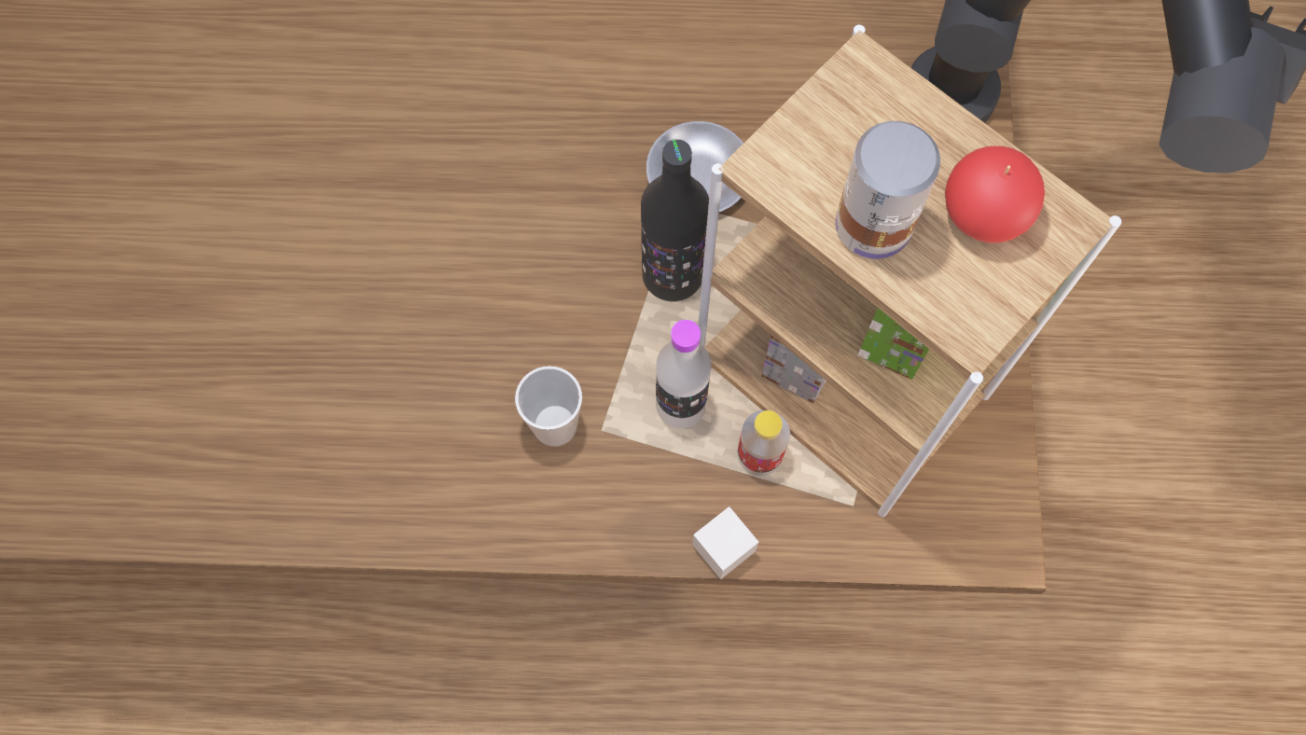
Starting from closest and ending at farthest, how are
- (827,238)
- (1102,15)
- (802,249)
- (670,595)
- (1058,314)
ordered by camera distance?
(827,238) < (802,249) < (670,595) < (1058,314) < (1102,15)

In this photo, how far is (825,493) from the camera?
152.2 cm

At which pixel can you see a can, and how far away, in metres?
(886, 188), 0.998 metres

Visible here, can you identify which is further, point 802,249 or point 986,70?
point 986,70

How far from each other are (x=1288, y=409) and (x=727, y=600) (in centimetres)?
100.5

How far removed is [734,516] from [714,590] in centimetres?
67.1

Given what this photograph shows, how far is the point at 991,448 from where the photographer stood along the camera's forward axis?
154.3 cm

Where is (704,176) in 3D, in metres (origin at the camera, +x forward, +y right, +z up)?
(1.658, 0.065, 0.241)

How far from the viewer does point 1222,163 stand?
3.878 feet

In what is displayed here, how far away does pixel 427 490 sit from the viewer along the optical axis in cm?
152.5

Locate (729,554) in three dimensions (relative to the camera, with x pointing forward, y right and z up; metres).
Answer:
(1.448, 0.084, -0.206)

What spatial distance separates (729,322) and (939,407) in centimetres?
34.8

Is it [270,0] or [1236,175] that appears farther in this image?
[1236,175]

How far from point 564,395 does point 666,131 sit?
1.237 feet

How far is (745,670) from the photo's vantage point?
206.2cm

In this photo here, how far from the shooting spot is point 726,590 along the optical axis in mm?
2105

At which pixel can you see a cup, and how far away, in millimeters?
(549, 404), 1550 millimeters

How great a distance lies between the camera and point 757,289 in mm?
1346

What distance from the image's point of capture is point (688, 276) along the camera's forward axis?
1.544 meters
